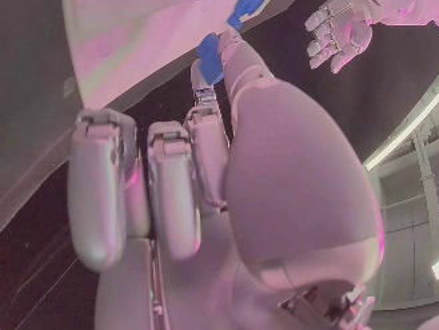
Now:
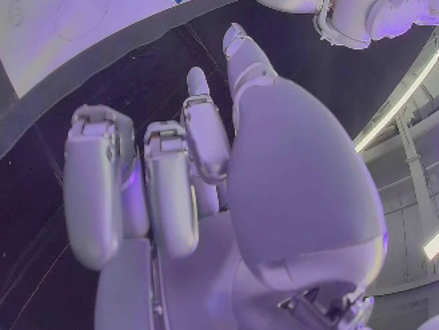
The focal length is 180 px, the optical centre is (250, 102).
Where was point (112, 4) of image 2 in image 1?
[185, 34]
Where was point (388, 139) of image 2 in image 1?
[404, 155]
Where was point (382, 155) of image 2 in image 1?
[397, 171]
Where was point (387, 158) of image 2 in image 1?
[402, 174]
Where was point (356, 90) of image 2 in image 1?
[377, 106]
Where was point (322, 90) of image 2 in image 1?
[344, 104]
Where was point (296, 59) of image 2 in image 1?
[321, 73]
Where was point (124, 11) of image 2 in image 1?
[192, 38]
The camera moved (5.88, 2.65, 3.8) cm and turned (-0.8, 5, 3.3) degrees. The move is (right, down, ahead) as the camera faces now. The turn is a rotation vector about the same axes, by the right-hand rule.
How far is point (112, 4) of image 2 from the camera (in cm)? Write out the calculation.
Match in image 1: (185, 34)
Lens distortion: too large to triangulate
Estimated depth ≈ 16.2 cm
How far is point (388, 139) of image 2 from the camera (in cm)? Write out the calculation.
Match in image 1: (404, 155)
Lens distortion: too large to triangulate
Estimated depth ≈ 221.3 cm
